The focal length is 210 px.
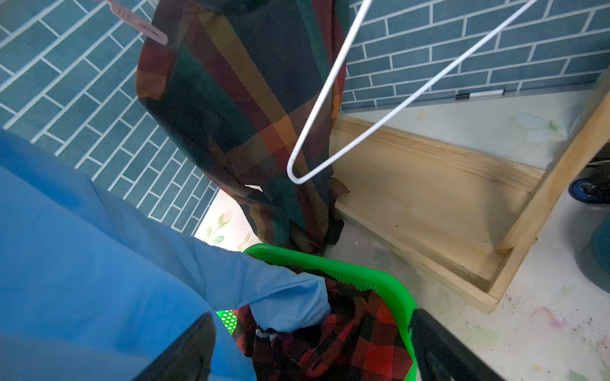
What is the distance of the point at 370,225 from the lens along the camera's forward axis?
0.442 meters

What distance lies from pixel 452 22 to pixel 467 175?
12.03 inches

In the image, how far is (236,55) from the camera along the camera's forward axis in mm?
333

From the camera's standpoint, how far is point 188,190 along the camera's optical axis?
30.56 inches

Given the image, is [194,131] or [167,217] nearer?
[194,131]

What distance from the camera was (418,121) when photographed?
58.7 centimetres

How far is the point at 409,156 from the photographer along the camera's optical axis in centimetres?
53.6

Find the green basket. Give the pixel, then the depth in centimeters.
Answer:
(396,294), 32.8 centimeters

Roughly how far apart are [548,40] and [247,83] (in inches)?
23.40

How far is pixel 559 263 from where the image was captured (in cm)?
34.0

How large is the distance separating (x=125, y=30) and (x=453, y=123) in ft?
2.967

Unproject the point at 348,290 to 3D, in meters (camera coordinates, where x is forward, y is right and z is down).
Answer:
(0.374, 0.070, 0.153)

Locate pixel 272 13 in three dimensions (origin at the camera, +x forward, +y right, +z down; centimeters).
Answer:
(31.7, -5.3, -25.4)

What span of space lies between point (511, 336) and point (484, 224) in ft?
0.555

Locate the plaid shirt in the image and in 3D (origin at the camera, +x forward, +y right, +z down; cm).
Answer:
(237, 115), at (38.6, -12.7, -13.8)

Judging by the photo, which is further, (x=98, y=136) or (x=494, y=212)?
(x=98, y=136)

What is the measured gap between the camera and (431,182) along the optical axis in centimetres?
48.1

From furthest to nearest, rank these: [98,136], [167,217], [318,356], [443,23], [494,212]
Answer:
[167,217] → [98,136] → [443,23] → [494,212] → [318,356]

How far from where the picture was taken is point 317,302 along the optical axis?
1.056ft

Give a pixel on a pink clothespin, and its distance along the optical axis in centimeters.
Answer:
[142,24], 27.3 centimeters

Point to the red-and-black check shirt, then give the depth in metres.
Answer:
(363,346), 0.300 metres
